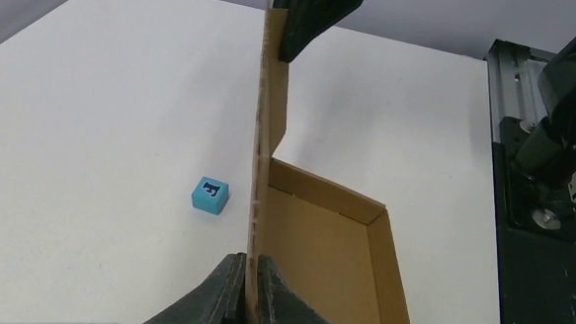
sideways offset the brown cardboard box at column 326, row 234 vs gripper
(in millimetres)
Answer:
That's 61 mm right.
How far away along the pointing direction is the brown cardboard box from the gripper fingertips, in millimetres?
Answer:
133 mm along the approach axis.
How far is the small blue cube beyond where the jaws currently end, along the gripper axis, in millimetres?
Answer:
I'd say 179 mm.
